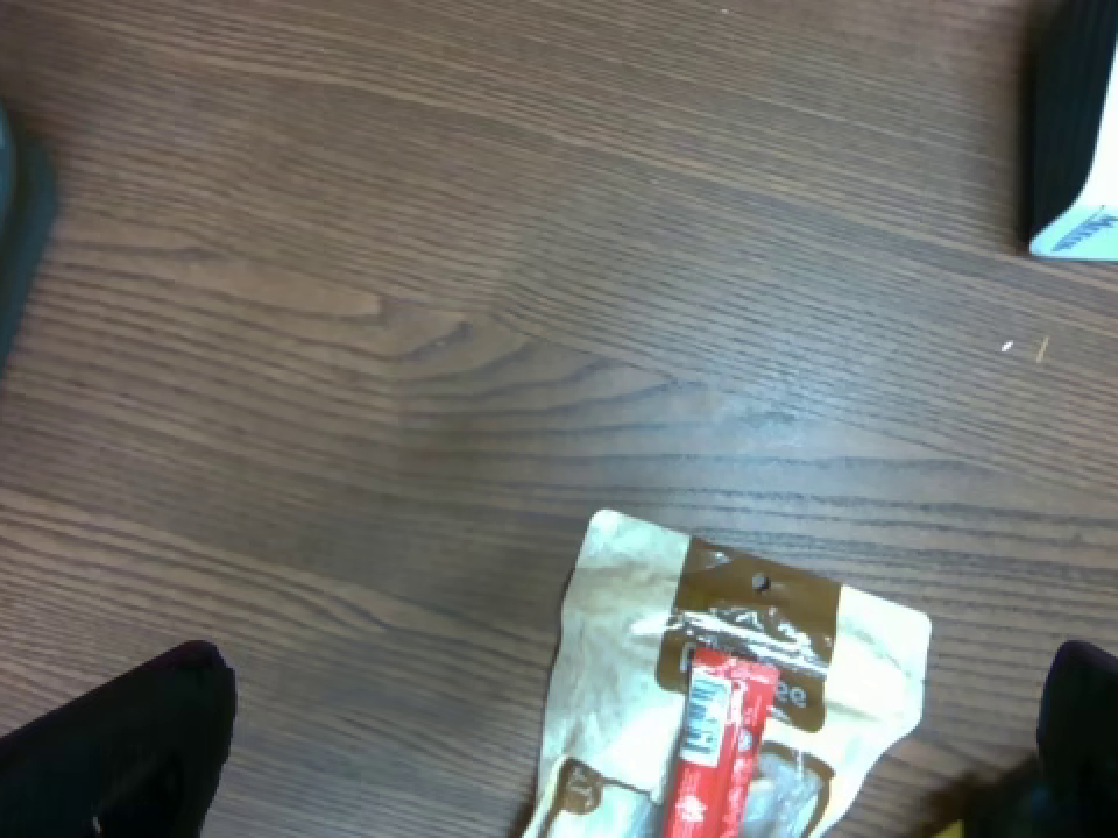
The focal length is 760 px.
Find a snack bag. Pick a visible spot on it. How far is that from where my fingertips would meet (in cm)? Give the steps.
Where the fingertips would meet: at (619, 688), depth ≈ 9.5 cm
Snack bag: at (671, 594), depth ≈ 31.8 cm
Ahead = object depth − fingertip depth = 31.8 − 9.5 = 22.3 cm
Right of the fingertips ≈ 2.0 cm
Down from the fingertips ≈ 3.9 cm
Distance = √(ahead² + right² + down²) = √(22.3² + 2.0² + 3.9²) = 22.7 cm
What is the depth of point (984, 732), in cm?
32.9
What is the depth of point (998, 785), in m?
0.329
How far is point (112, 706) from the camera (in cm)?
7.3
